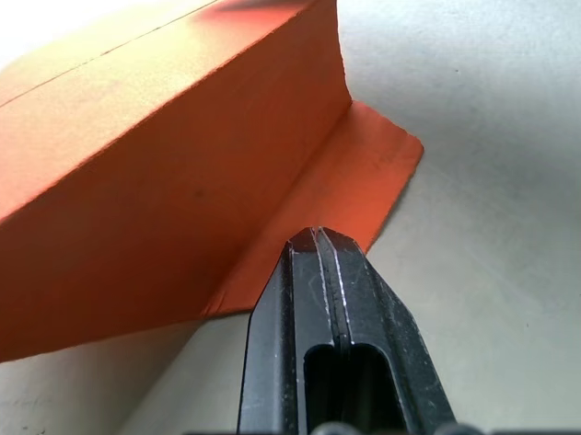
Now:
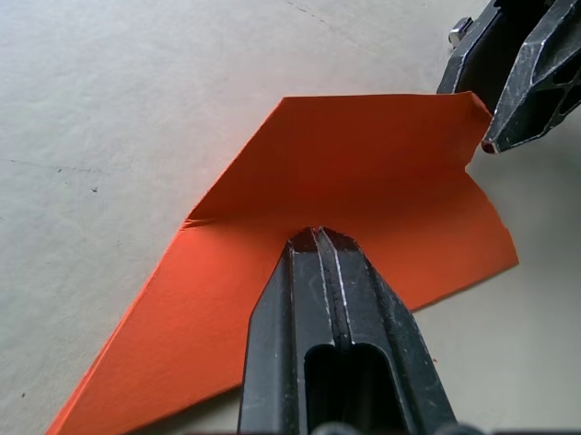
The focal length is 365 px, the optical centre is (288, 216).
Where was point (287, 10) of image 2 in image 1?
hidden
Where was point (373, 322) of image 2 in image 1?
on the gripper
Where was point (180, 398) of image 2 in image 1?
out of view
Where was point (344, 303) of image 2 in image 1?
on the gripper
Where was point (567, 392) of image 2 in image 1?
out of view
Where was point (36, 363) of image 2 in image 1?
out of view
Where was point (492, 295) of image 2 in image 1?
out of view
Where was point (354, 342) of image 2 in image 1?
on the gripper
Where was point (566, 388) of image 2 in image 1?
out of view
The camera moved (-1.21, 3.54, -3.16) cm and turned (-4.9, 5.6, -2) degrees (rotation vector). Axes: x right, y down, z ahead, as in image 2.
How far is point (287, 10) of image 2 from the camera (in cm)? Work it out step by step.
In image 1: hidden, so can't triangulate
Depth by eye: about 16.0 cm
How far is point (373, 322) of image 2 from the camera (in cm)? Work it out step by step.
In image 1: it moves with the camera, so can't triangulate
Depth by eye: about 6.1 cm
